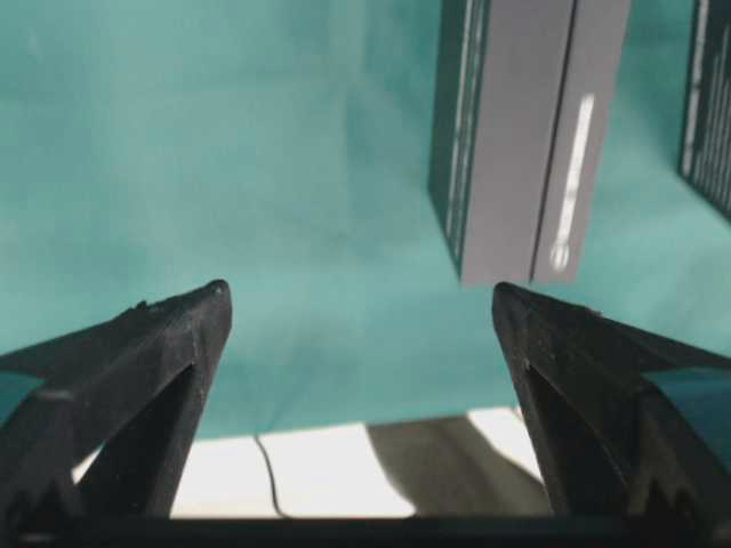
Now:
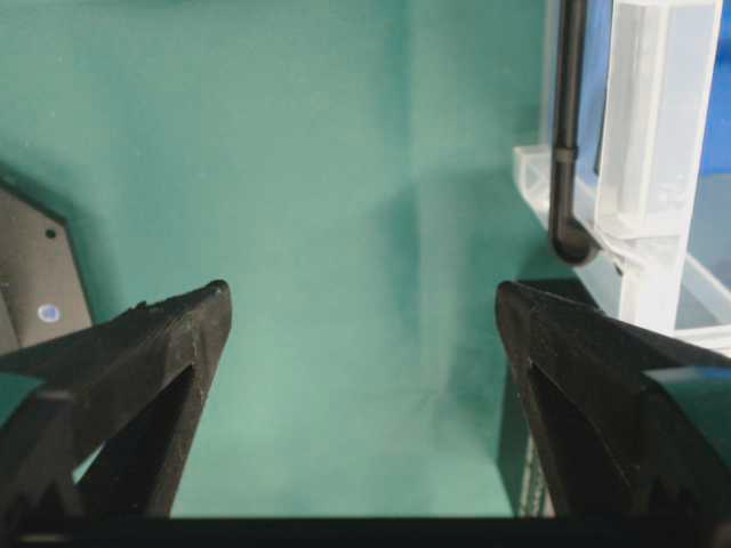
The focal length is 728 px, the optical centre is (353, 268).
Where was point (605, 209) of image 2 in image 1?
out of view
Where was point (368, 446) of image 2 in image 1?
[266, 159]
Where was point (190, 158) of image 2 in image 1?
out of view
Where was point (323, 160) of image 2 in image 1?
out of view
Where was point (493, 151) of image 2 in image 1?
out of view
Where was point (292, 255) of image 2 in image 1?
out of view
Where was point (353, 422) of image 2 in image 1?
[245, 122]
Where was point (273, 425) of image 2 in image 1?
[142, 120]
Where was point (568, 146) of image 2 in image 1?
out of view
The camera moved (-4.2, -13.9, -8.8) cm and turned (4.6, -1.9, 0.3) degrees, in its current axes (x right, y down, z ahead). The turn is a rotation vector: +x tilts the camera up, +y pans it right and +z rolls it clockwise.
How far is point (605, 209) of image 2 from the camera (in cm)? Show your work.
Match in image 1: out of view, so can't triangulate
Depth ≈ 23.5 cm
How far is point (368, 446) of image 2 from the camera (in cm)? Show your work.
Match in image 1: (266, 159)
Lens distortion: small
Corrected for the turn = (266, 159) rotated by (-4.6, 1.9, -0.3) degrees = (291, 219)
Shift in y = 219 − 446 = -227 px
Pixels from centre = 219 − 268 = -49 px
Depth = (focal length × move down − pixels from centre × move ahead) ÷ shift = (728 × (-13.9) − (-49) × (-8.8)) ÷ (-227) = (-10119.2 − 431.2) ÷ (-227) = -10550.4 ÷ (-227) = 46.5 cm
